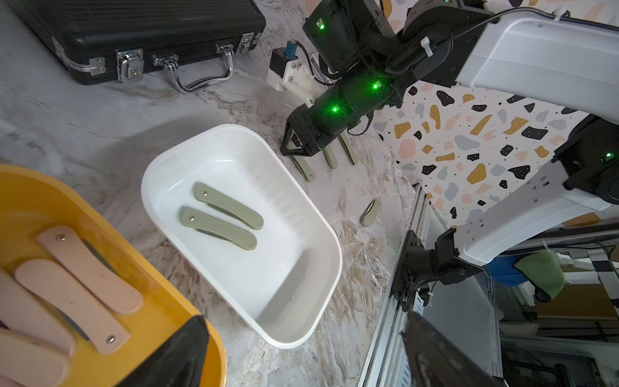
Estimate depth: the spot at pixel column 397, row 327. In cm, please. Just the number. 44.7
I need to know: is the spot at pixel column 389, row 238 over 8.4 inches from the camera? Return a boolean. True
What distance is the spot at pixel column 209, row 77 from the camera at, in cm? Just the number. 34.3
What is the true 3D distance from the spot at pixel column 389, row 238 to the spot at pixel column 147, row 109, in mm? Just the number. 514
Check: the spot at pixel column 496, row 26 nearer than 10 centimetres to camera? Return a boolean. False
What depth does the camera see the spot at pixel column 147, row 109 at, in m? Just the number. 0.275
